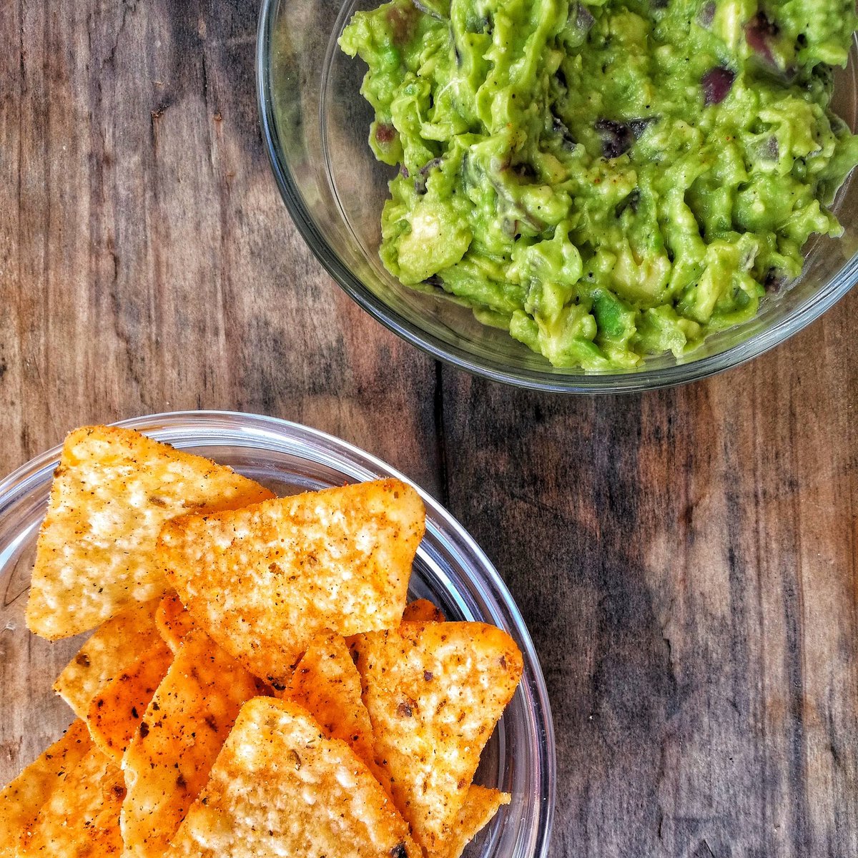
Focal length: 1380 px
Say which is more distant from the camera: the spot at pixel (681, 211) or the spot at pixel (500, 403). The spot at pixel (500, 403).
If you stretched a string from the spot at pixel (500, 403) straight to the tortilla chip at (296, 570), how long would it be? 65 millimetres.
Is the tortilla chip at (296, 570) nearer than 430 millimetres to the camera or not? Yes.
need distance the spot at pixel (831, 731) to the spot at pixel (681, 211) 136 millimetres.
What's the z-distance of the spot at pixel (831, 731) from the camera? 325 millimetres.
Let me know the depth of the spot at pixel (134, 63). 322 millimetres.
